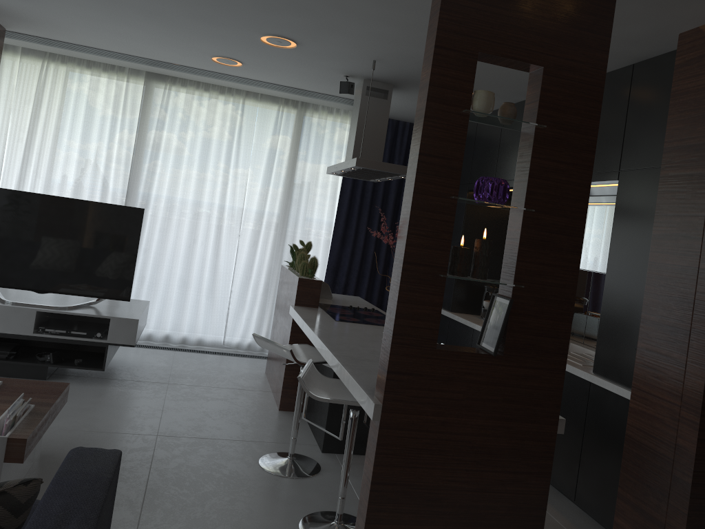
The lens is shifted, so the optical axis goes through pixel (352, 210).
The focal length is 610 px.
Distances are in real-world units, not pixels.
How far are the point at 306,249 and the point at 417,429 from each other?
282 centimetres

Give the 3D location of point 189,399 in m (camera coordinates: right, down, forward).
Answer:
(-1.16, 1.35, 4.33)

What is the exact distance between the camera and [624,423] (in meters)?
3.14

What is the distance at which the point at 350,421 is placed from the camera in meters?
2.77

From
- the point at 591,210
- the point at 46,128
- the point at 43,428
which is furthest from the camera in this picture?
the point at 46,128

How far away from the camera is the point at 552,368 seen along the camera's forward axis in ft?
7.75

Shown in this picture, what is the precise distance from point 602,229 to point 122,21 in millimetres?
3646

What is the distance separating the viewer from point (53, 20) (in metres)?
4.44

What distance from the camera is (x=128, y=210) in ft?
14.9

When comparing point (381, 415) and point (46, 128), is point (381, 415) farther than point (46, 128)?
No

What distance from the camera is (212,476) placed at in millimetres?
3145

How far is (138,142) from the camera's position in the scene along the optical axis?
580 centimetres

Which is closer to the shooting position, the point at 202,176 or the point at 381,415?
the point at 381,415

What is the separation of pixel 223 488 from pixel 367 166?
220 cm

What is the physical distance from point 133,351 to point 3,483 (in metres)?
4.24

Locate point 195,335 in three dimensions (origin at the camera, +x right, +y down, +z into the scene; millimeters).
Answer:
(-1532, 1216, 5923)

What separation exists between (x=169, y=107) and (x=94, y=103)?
68 centimetres

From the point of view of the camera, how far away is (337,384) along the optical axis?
2.88 metres

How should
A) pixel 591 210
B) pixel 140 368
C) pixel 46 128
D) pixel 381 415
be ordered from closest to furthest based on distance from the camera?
pixel 381 415, pixel 591 210, pixel 140 368, pixel 46 128

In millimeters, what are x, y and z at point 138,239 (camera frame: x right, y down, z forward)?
(-1598, 218, 4546)

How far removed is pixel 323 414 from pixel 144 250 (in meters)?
2.85

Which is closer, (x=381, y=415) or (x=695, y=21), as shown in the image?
(x=381, y=415)

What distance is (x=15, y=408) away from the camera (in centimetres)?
261
